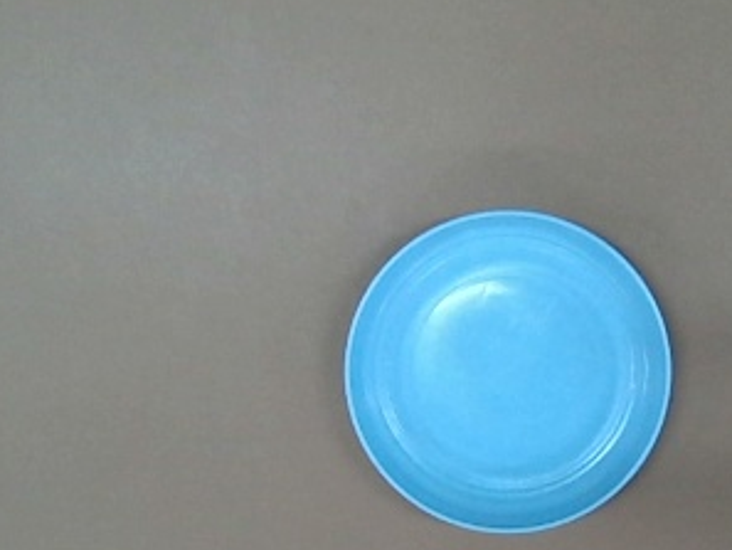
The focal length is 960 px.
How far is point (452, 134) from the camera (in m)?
0.59
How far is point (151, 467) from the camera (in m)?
0.62
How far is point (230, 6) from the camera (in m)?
0.57
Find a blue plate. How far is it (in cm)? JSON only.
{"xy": [511, 371], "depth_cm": 60.5}
